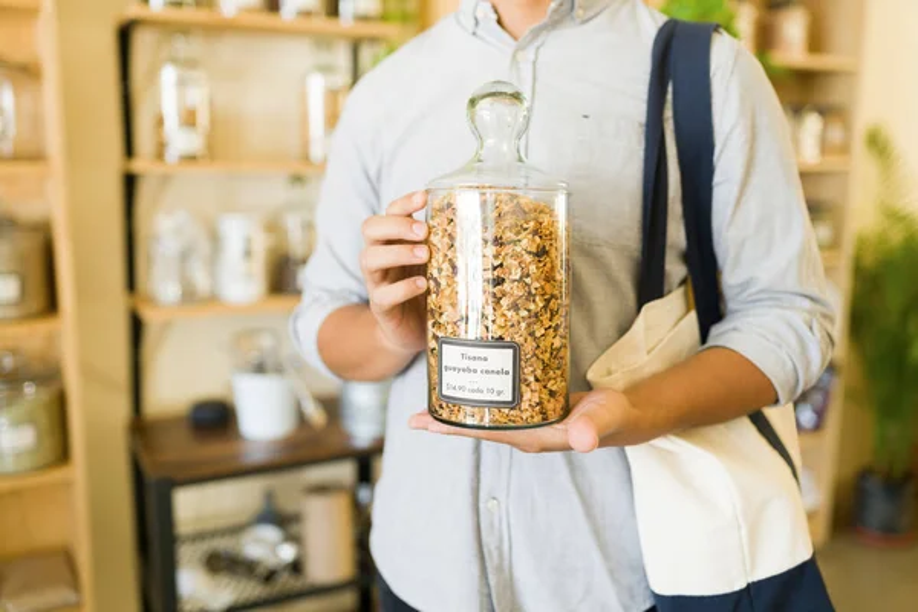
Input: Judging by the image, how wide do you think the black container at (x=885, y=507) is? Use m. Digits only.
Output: 0.19
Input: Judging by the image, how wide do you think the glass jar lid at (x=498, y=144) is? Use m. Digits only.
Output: 0.12
